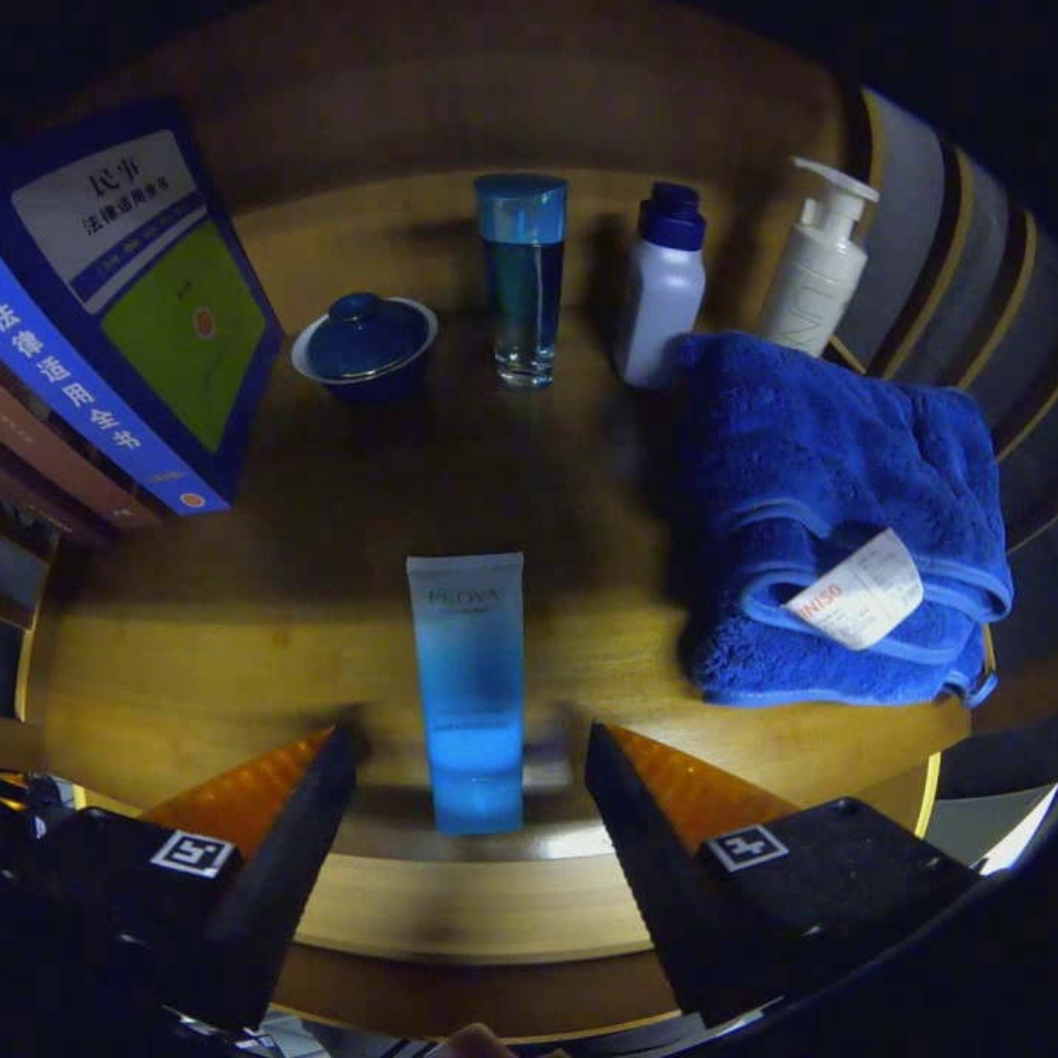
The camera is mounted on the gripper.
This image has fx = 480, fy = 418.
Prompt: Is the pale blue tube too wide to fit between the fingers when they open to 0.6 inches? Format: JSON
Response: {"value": true}

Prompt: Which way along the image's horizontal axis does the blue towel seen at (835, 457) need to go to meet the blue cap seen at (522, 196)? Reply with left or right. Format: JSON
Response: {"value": "left"}

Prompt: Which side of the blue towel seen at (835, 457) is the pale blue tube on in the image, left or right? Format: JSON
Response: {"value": "left"}

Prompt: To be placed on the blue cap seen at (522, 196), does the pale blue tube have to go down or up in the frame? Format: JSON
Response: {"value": "up"}

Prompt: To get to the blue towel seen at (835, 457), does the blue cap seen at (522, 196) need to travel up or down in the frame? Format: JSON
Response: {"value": "down"}

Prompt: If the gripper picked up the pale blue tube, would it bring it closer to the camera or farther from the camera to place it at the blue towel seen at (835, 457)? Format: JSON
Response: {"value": "closer"}

